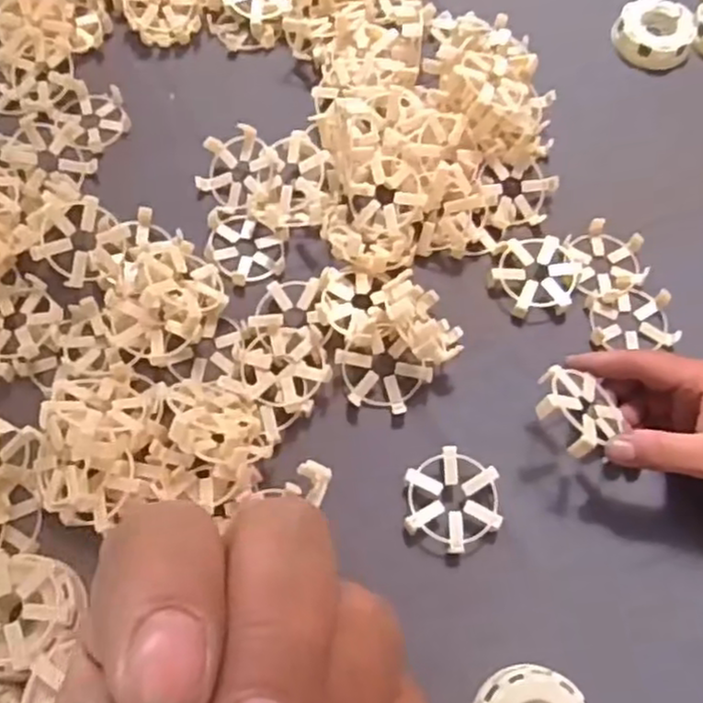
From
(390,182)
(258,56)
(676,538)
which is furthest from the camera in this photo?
(258,56)

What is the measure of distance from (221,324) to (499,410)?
0.665 ft

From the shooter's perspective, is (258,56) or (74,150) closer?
(74,150)

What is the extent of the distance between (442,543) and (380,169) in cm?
26.4

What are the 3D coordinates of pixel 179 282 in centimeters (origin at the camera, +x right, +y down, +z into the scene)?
(-11.7, -4.7, 49.1)

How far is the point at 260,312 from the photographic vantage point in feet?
1.649

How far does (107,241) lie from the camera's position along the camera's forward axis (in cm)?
50.7

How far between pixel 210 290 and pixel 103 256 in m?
0.082

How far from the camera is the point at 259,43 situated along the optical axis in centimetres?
61.0

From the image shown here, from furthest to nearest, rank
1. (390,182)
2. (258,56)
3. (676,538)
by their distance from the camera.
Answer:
(258,56) > (390,182) > (676,538)

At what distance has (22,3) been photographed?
1.934ft

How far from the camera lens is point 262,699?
0.105m

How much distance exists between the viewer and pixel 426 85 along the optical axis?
0.578 meters

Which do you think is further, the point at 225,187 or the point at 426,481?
the point at 225,187

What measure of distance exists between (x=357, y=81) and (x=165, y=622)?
51.8cm

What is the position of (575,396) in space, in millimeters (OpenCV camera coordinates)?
(138, 28, 438)

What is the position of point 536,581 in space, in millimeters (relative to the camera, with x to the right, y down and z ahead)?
(114, 142, 441)

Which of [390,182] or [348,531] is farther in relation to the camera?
[390,182]

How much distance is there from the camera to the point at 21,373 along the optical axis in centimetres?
48.6

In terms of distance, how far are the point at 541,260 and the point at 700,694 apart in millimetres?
295

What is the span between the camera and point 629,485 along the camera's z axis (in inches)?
18.06

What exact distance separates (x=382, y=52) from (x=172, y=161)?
18.8 cm

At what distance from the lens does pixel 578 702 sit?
39.1 cm
